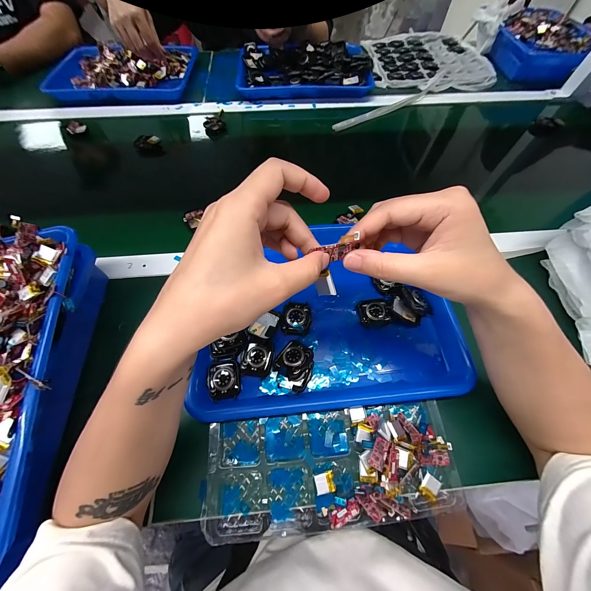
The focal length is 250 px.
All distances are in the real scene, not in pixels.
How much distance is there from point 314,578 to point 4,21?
158.3 cm

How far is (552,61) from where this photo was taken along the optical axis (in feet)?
1.97

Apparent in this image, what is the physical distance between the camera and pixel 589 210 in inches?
12.95

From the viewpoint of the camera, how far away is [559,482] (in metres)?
0.21

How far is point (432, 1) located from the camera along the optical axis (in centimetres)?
178.7

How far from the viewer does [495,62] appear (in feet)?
2.25

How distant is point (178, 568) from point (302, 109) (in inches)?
36.50

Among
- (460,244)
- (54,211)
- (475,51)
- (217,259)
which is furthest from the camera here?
(54,211)

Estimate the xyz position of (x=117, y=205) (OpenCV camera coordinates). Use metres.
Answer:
(-1.064, -0.538, 1.487)

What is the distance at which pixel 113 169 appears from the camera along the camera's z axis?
4.553 ft

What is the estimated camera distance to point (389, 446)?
263 mm

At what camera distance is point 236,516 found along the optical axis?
10.13 inches

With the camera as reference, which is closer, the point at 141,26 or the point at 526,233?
the point at 526,233

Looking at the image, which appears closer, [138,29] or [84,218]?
[138,29]

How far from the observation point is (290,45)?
2.307ft

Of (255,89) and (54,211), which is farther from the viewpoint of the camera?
(54,211)

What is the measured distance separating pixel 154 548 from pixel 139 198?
5.676 feet

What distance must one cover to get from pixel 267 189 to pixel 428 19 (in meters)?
2.45

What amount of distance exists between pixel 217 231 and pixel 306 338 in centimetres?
21.8

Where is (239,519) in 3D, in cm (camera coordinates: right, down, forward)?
(-5.8, 23.1, 25.6)

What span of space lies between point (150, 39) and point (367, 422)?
0.86 meters

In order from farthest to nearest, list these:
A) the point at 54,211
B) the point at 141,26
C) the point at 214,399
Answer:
the point at 54,211, the point at 141,26, the point at 214,399

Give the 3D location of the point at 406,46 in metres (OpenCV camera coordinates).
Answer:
(0.323, -0.726, 0.725)
